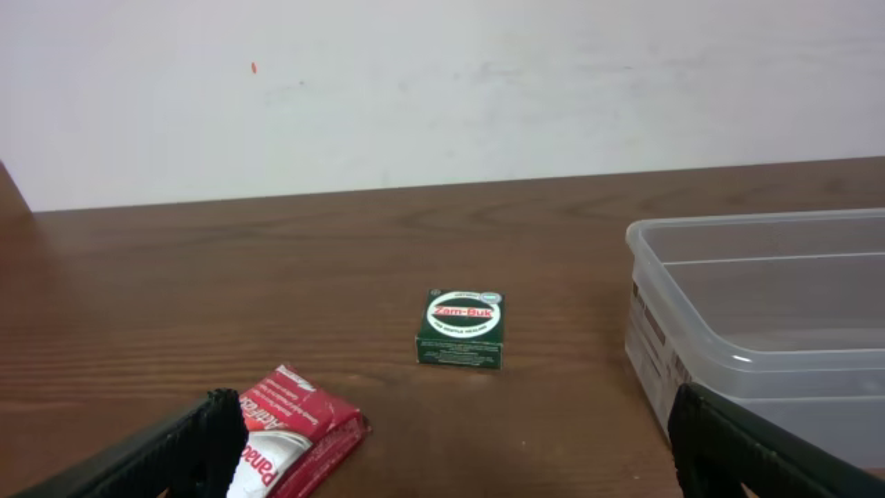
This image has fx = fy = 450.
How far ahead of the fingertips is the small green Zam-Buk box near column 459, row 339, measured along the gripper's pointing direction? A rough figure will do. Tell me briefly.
19cm from the fingertips.

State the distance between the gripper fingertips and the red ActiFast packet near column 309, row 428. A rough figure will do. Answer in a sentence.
It's 18cm.

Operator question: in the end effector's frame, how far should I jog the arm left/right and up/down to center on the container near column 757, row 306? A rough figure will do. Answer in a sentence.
Move the gripper 24cm to the right and 12cm down.

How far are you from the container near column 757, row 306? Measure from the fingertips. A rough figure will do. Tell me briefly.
Around 35cm, I'd say.

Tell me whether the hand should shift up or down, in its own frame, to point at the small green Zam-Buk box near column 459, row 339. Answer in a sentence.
Move down.

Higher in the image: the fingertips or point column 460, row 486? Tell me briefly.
In the image, the fingertips appear higher than point column 460, row 486.

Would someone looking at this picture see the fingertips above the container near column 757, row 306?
No.

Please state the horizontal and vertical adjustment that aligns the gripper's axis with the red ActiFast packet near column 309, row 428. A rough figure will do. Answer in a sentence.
Move 8cm to the left and 13cm down.

